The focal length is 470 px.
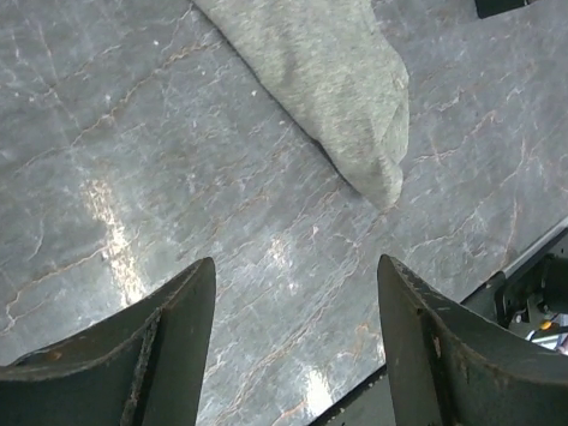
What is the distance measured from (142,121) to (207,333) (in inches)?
5.41

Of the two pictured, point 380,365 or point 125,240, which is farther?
point 380,365

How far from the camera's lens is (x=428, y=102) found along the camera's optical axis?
38.7 centimetres

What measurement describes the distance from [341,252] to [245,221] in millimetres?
84

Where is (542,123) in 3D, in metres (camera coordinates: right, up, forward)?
(0.296, 0.103, 0.525)

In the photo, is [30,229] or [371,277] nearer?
[30,229]

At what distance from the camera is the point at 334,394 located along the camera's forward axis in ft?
1.080

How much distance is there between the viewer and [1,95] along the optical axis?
20.0cm

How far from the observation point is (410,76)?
0.371 m

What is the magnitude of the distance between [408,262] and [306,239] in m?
0.113

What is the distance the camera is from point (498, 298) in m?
0.463

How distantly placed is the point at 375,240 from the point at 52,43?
0.791 feet

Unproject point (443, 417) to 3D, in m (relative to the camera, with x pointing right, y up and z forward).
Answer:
(0.028, -0.036, 0.082)

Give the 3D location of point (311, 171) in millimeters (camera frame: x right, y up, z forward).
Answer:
(18, 28, 309)

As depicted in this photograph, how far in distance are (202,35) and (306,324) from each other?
188mm

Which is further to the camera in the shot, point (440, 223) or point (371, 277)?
point (440, 223)

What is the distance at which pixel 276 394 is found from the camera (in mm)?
297

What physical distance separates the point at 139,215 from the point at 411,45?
258 mm

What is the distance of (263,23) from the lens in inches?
10.25

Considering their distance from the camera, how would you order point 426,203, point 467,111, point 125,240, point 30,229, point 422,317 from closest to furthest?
1. point 422,317
2. point 30,229
3. point 125,240
4. point 426,203
5. point 467,111

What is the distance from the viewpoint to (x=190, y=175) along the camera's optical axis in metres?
0.255

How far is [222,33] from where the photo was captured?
26.1 cm

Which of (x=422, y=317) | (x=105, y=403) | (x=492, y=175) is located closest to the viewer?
(x=105, y=403)
